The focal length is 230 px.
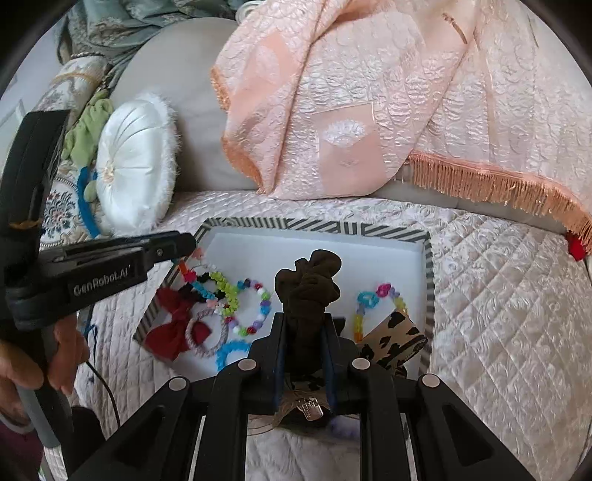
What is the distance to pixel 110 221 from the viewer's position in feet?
1.549

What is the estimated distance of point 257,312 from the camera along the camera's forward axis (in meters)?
0.260

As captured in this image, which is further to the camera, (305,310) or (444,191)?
(444,191)

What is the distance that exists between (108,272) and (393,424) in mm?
122

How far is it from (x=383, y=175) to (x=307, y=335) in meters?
0.260

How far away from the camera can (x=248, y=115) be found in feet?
0.988

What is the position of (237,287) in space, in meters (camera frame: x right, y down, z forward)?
(-0.077, 0.032, 0.285)

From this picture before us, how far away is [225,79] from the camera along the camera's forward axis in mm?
310

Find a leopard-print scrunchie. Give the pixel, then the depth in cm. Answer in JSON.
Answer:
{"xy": [392, 340], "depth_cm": 9.3}

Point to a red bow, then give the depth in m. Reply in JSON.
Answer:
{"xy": [174, 326], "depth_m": 0.248}

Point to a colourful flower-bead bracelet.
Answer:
(218, 285)

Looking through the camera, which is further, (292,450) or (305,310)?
(292,450)

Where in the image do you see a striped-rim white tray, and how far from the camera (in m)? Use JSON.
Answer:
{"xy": [318, 226], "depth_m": 0.286}

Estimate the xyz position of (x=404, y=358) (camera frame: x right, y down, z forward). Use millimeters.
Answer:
(47, 42, 87)

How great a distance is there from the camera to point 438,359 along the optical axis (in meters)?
0.177

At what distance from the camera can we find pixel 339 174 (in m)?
0.315

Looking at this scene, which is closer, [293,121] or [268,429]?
[268,429]

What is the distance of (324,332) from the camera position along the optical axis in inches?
4.06

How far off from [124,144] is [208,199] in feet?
0.867

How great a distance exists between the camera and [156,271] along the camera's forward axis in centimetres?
37.5

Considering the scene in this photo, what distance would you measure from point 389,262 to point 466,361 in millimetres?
146

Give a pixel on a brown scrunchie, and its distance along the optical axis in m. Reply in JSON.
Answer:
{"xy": [309, 281], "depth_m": 0.119}
